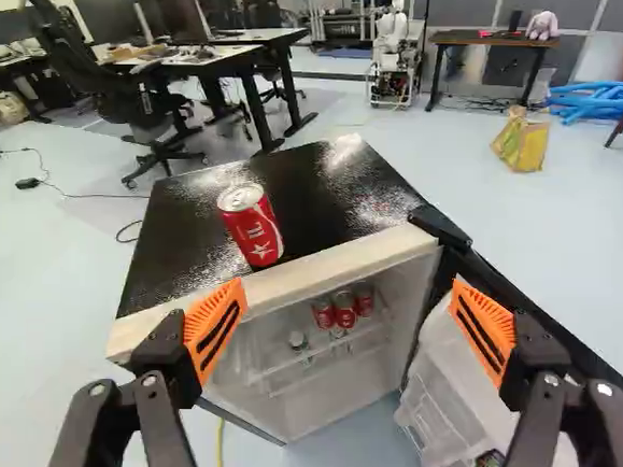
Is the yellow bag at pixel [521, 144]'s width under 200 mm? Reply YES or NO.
NO
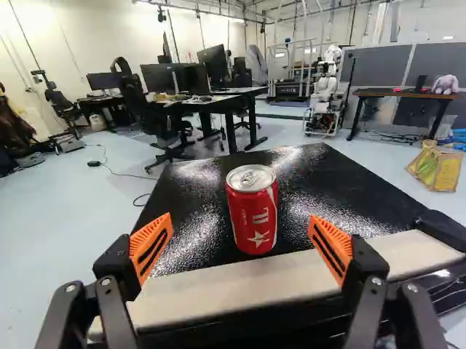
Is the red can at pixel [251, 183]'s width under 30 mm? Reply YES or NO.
NO
